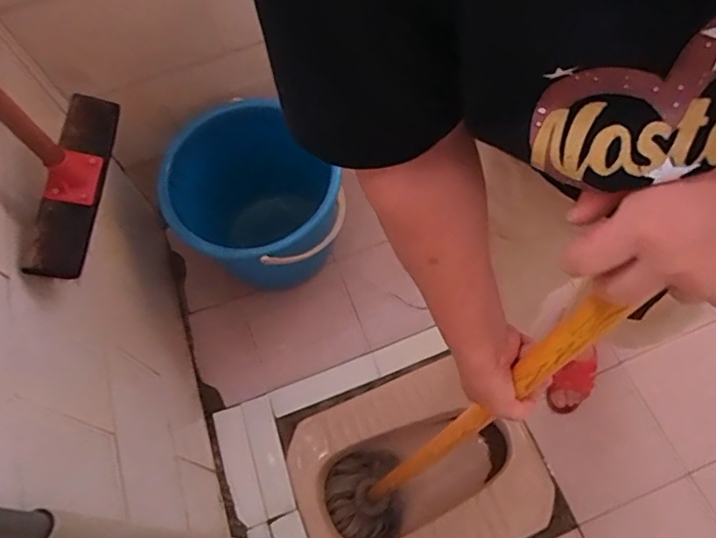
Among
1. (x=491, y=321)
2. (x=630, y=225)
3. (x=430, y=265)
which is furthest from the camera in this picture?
(x=491, y=321)

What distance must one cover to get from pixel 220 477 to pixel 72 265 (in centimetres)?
61.7

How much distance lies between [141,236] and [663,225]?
1.19 meters

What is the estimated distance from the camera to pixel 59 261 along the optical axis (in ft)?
2.30

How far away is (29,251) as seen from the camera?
26.80 inches

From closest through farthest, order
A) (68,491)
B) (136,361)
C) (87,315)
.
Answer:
(68,491) → (87,315) → (136,361)

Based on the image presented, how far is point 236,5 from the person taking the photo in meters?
1.09

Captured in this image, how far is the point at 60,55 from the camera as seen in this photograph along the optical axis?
963mm

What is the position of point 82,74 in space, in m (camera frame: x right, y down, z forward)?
(-0.489, -0.347, 1.013)

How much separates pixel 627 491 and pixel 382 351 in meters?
0.56

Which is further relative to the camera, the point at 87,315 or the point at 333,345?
the point at 333,345

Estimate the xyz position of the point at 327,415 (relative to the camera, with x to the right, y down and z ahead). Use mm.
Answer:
(-63, 318, 1201)

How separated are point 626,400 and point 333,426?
2.011 ft

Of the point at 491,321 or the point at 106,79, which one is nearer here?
the point at 491,321

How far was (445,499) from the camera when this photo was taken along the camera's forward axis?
1147 millimetres

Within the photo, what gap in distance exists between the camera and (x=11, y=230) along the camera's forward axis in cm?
66.8

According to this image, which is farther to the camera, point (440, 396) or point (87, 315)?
point (440, 396)

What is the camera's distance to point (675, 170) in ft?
0.75

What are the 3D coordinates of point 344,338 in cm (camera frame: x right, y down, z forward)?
(-2.9, 16.1, 128.1)

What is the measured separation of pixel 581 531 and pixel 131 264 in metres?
1.02

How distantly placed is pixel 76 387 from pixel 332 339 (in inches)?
25.05

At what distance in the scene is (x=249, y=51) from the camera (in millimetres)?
1150

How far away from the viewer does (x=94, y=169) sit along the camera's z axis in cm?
75.2
